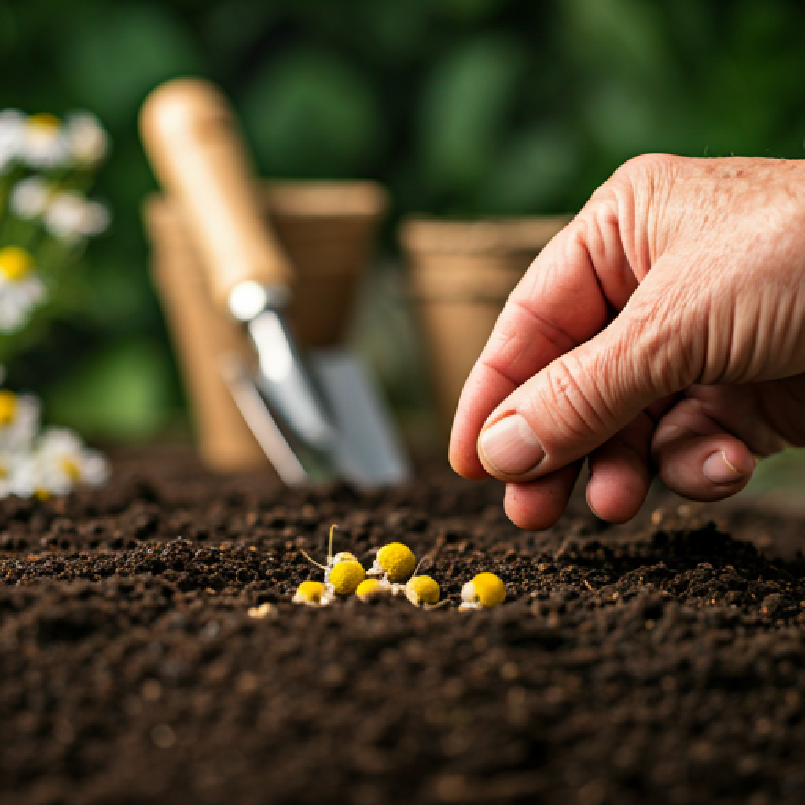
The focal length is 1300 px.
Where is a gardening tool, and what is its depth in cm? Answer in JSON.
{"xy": [260, 299], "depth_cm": 66.0}
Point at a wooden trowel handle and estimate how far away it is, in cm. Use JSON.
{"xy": [211, 184], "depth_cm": 68.7}
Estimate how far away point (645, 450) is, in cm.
47.8
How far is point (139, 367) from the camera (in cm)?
92.8
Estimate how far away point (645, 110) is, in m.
0.887
